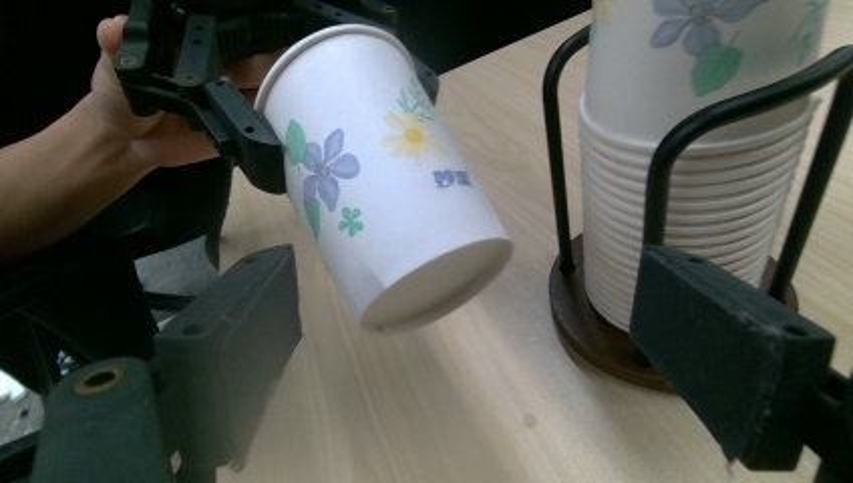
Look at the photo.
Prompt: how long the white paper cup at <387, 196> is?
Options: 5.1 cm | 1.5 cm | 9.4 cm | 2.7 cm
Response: 9.4 cm

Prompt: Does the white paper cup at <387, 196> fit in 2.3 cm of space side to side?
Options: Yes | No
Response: No

